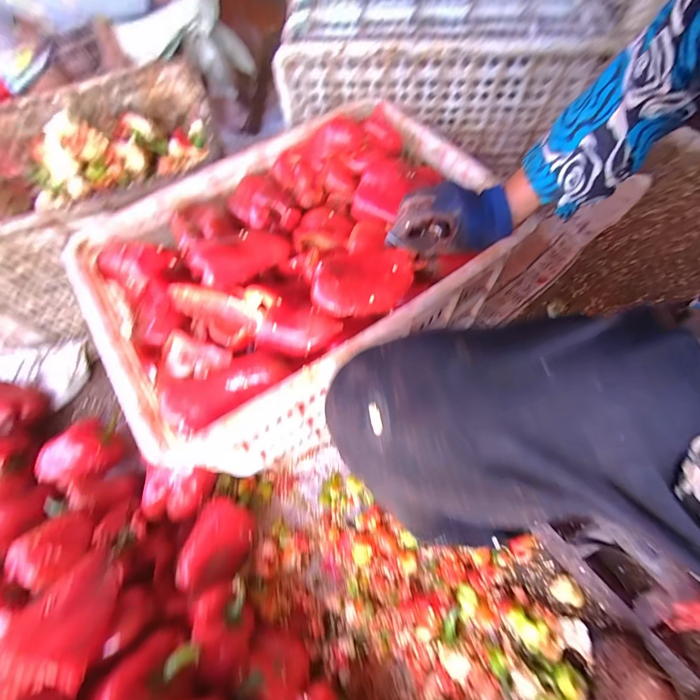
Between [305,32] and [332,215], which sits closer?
[332,215]

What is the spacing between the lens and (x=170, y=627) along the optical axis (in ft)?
1.362

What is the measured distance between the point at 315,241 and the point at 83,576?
0.519 m

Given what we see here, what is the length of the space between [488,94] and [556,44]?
0.096 meters

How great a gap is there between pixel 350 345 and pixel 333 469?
304 millimetres

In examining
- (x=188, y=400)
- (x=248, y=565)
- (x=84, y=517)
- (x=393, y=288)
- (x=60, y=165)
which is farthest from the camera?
(x=60, y=165)

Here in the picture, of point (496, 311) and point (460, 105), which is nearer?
point (460, 105)

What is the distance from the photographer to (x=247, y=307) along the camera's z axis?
0.396 meters

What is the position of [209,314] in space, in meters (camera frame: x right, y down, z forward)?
(-0.177, -0.044, 0.426)

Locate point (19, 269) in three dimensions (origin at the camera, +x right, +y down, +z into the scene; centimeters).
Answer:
(-54.2, -13.2, 55.6)

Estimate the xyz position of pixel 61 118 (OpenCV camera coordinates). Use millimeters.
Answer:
(-459, -369, 540)

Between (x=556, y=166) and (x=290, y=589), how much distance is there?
63.9cm

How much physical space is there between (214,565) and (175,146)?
0.742 metres

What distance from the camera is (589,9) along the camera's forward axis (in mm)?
499

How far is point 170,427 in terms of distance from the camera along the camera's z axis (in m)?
0.329

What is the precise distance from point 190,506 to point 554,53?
843 mm

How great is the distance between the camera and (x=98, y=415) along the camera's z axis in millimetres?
523

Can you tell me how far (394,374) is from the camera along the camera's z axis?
6.42 inches

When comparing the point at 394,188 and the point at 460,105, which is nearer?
the point at 394,188

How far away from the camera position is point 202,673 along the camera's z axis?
39.3cm

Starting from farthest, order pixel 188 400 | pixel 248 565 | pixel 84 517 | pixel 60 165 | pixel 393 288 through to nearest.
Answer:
pixel 60 165 > pixel 248 565 > pixel 84 517 > pixel 393 288 > pixel 188 400

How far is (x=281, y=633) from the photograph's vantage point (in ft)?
1.504

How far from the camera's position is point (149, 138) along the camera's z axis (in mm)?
677
